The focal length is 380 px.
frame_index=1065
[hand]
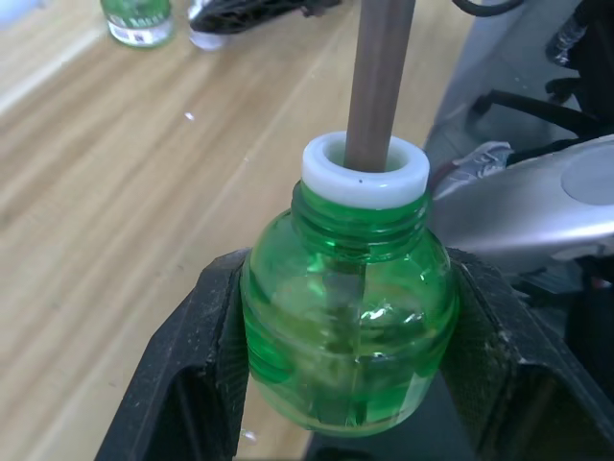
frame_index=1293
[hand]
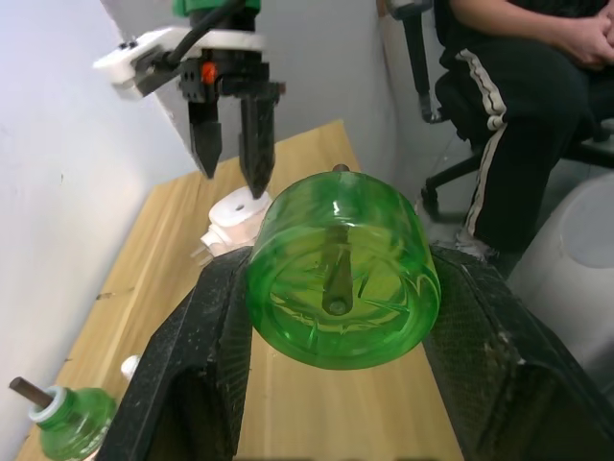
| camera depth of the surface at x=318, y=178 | 9.3 centimetres |
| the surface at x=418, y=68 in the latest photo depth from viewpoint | 85.2 centimetres |
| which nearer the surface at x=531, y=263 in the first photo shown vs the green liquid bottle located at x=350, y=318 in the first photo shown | The green liquid bottle located at x=350, y=318 in the first photo shown |
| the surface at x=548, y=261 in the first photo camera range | 29.7 centimetres |
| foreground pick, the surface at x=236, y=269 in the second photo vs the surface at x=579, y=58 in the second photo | The surface at x=236, y=269 in the second photo |
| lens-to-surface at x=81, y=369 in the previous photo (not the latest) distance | 16.0 centimetres |
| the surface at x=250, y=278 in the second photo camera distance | 8.0 centimetres |
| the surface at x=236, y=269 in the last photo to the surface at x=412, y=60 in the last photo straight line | 89.0 centimetres |
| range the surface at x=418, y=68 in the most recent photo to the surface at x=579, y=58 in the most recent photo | 31.2 centimetres |
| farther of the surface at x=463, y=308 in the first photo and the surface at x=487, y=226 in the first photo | The surface at x=487, y=226 in the first photo |
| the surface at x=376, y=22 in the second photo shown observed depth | 87.6 centimetres |
